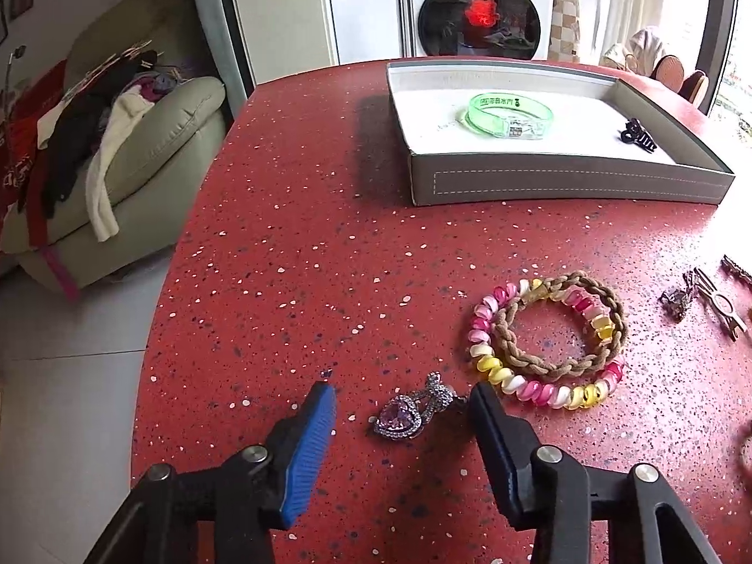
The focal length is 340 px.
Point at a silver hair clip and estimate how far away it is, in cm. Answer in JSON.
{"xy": [402, 418], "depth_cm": 12.4}
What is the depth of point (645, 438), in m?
0.109
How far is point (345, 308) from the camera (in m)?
0.160
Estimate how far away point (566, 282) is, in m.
0.141
